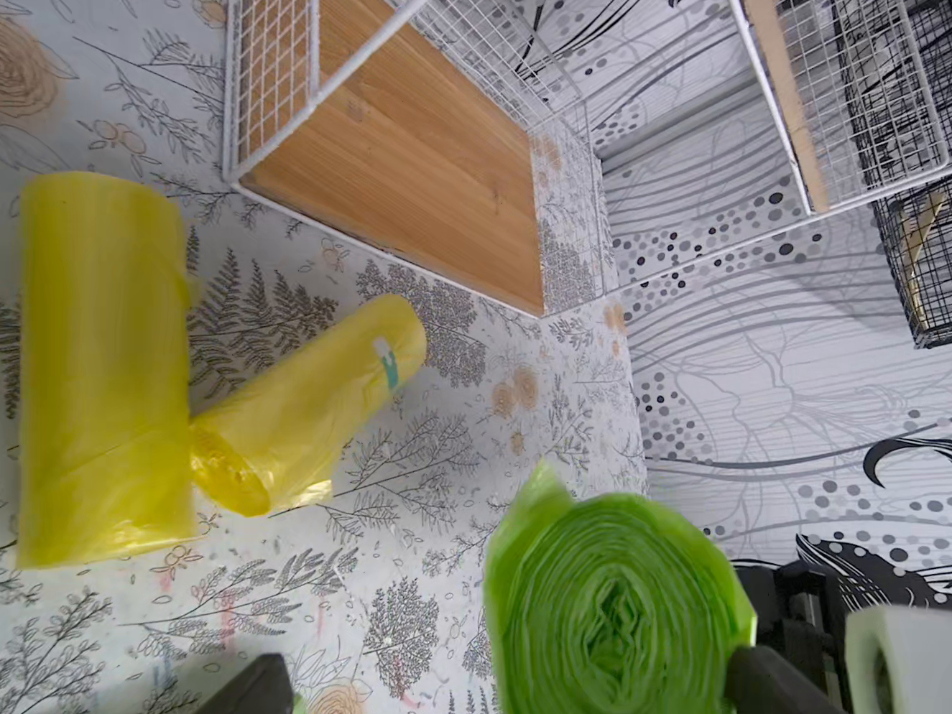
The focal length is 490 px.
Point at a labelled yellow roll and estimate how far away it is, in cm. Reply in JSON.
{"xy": [269, 439], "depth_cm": 20.9}
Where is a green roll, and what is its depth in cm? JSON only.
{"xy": [614, 597], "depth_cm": 9.8}
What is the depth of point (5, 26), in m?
0.20
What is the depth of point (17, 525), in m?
0.18
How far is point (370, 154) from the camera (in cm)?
33.3
